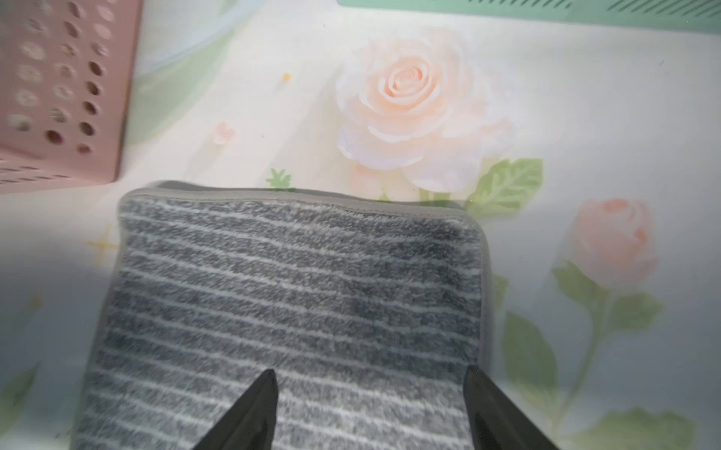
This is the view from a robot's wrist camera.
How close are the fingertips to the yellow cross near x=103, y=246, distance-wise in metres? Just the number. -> 0.214
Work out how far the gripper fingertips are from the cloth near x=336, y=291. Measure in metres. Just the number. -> 0.064
